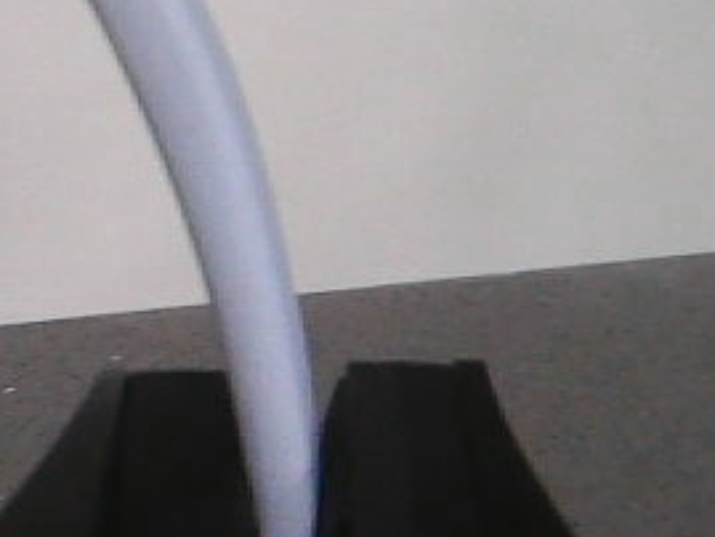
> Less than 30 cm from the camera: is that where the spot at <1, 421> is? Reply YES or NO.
NO.
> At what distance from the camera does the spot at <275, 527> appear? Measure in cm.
9.6 cm.
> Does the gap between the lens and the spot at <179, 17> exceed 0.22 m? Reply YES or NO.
NO.
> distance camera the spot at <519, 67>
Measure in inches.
27.7 in.
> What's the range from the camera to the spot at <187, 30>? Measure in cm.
9.0 cm.
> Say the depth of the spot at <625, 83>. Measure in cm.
73.5 cm.
